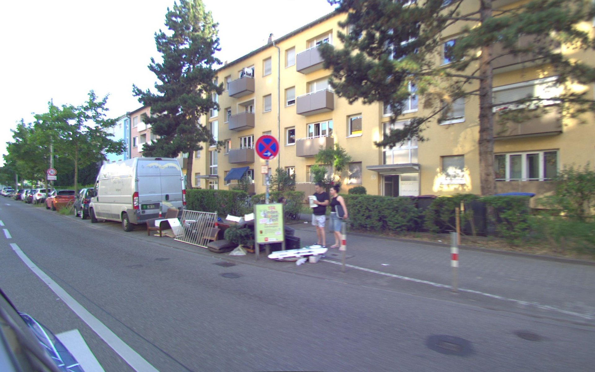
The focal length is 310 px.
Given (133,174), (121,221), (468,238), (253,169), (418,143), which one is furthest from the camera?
(253,169)

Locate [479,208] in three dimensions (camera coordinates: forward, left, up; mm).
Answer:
(7817, -4719, -588)

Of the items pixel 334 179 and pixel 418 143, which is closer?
pixel 418 143

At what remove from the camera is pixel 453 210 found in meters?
7.74

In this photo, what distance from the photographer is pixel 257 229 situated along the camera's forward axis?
7.71m

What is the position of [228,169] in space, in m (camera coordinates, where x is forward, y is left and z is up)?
(27.30, 5.70, 1.32)

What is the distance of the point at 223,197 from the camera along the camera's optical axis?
1461 cm

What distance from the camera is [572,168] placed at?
37.8 ft

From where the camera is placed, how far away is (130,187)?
11.1 meters

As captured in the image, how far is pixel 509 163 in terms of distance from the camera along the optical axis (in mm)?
12880

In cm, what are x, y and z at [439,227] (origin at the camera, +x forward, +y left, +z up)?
(799, -380, -106)

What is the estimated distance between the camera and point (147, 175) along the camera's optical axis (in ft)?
37.2

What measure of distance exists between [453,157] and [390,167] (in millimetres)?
2848

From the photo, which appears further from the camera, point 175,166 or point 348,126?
point 348,126

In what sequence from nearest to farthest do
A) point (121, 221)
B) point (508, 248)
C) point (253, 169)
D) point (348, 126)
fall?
point (508, 248), point (121, 221), point (348, 126), point (253, 169)

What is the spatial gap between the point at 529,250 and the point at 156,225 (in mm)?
10509

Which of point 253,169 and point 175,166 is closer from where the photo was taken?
point 175,166

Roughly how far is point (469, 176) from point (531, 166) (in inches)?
87.6

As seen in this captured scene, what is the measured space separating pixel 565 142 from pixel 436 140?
4.68 meters

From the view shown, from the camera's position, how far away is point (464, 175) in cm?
1420

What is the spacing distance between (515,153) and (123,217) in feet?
51.7

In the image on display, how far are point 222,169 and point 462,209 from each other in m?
23.0

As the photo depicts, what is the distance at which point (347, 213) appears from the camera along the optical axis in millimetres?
7780
